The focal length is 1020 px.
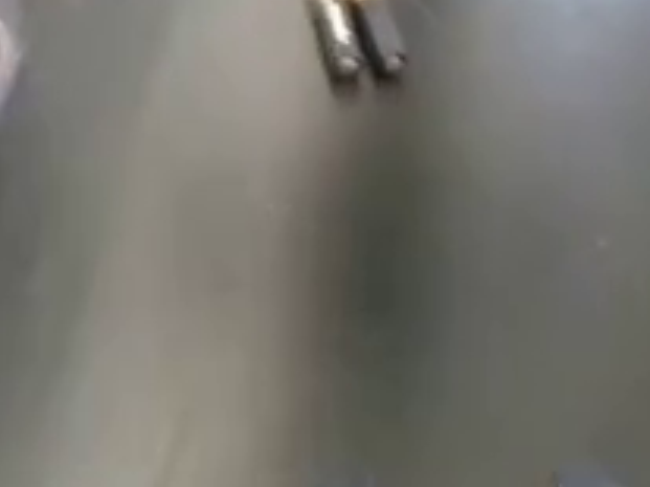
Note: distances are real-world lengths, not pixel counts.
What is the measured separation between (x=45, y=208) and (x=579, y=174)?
155mm

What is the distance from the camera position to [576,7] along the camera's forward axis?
0.355 metres

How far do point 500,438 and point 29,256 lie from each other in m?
0.133

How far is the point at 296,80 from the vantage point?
0.324 m

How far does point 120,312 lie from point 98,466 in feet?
0.145

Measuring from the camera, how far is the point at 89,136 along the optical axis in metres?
0.304

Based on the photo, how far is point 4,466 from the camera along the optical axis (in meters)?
0.238

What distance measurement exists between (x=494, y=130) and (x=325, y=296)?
0.083 m

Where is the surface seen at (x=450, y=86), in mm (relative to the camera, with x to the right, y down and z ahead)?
(40, -49, 326)

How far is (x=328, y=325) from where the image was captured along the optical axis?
267 millimetres

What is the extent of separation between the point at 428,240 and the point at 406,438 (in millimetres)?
63

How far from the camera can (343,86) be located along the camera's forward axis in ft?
1.061

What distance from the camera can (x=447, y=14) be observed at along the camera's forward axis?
348 millimetres

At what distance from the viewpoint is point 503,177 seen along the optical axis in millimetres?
304

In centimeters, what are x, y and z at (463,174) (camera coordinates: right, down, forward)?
(4.1, -2.0, 30.4)

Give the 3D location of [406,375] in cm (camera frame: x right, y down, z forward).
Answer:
(2.1, 3.4, 25.9)

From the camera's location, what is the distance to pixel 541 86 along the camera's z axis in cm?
32.9
